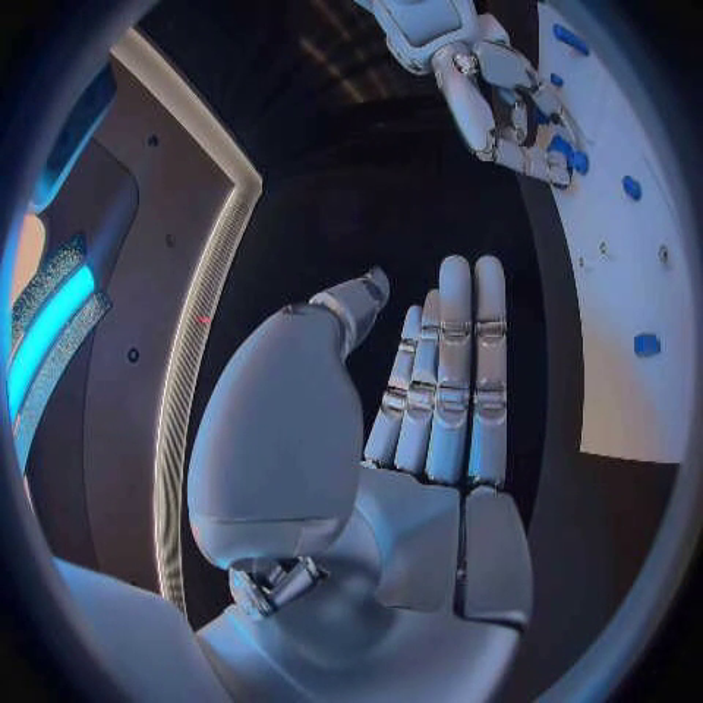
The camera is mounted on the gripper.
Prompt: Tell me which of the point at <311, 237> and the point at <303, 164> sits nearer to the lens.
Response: The point at <311, 237>, by the look of it.

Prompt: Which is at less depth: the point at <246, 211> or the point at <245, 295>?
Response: The point at <245, 295>, by the look of it.

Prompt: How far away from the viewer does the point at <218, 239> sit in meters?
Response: About 1.23 metres from the camera.

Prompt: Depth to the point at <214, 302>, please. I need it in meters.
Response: About 1.22 metres.

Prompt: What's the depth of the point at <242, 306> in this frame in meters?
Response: The point at <242, 306> sits about 1.11 metres away.

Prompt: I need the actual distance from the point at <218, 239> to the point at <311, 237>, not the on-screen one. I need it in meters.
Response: Looks like 0.86 metres.

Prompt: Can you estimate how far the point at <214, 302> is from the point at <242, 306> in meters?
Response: Best guess: 0.34 metres.

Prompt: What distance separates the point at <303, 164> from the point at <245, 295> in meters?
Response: They're about 0.93 metres apart.

